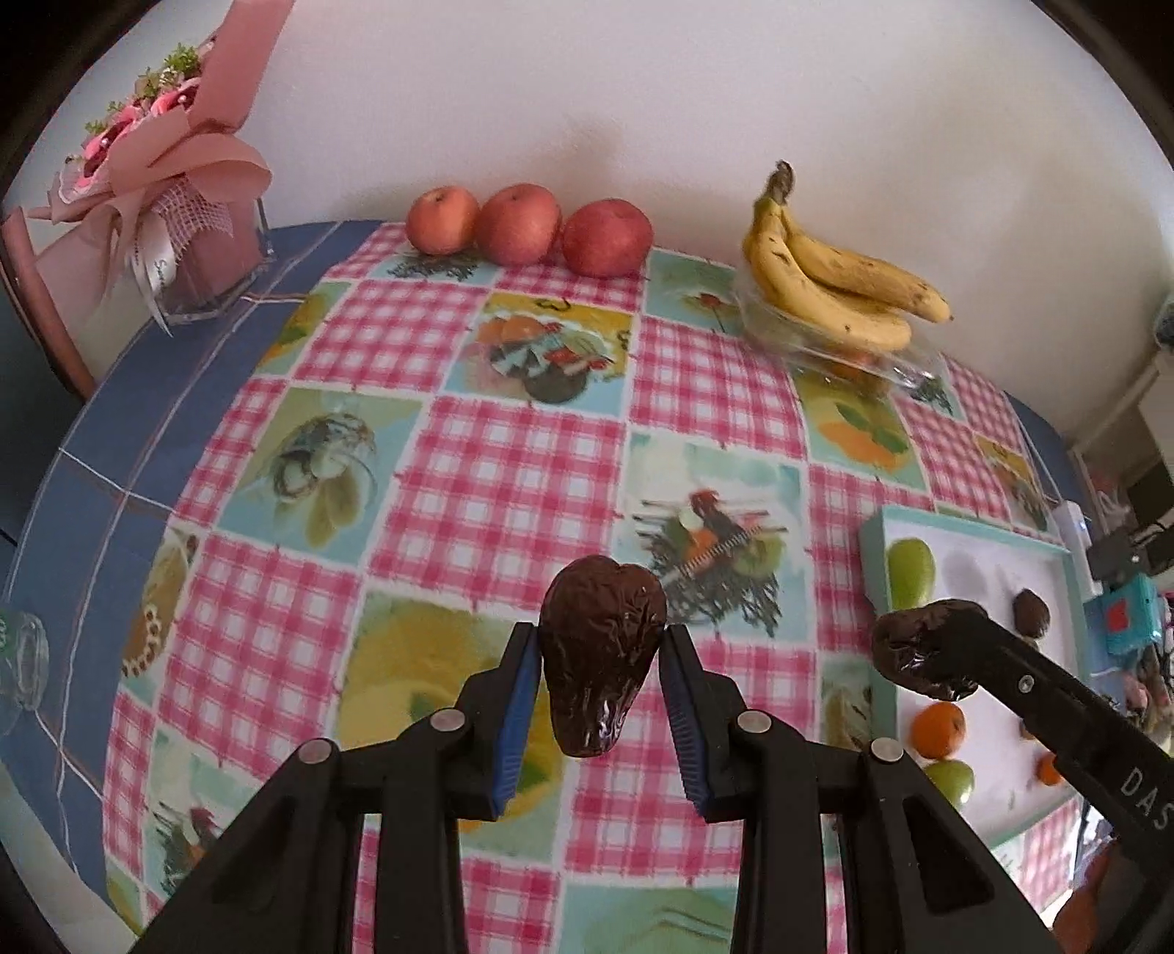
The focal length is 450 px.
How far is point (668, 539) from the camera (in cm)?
24.3
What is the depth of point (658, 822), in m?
0.173
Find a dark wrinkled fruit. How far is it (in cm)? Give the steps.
Location: (601, 621)
Opposite edges: (538, 637), (646, 675)
Size in the image = sqrt((646 - 538)**2 + (675 - 637)**2) = 114 px
Physical size ~ 2.9 cm
Distance = focal length * physical size / size in the image = 450 * 2.9 / 114 = 11.4 cm
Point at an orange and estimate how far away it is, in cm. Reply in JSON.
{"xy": [939, 726], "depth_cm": 17.5}
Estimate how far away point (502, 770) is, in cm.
7.0
